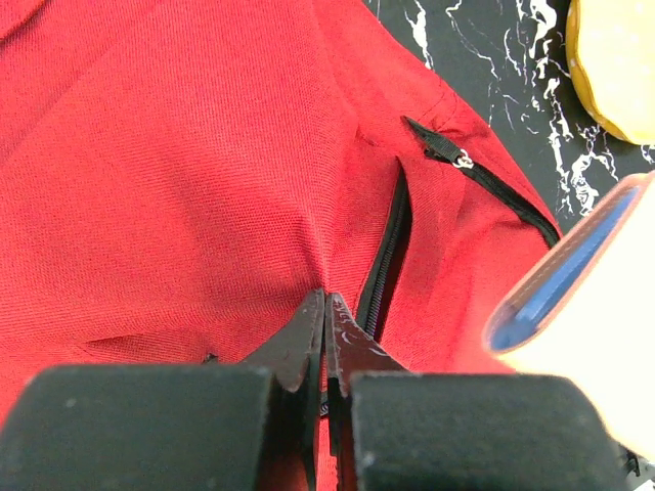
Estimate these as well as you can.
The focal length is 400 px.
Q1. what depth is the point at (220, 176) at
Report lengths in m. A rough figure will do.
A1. about 0.15 m

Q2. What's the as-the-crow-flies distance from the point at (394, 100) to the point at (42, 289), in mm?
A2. about 210 mm

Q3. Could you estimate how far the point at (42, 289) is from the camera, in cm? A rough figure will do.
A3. about 14 cm

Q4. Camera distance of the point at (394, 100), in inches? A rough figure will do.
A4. about 10 in

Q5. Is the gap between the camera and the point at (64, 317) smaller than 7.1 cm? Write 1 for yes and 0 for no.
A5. 0

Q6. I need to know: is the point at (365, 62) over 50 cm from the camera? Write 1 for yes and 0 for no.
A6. 0

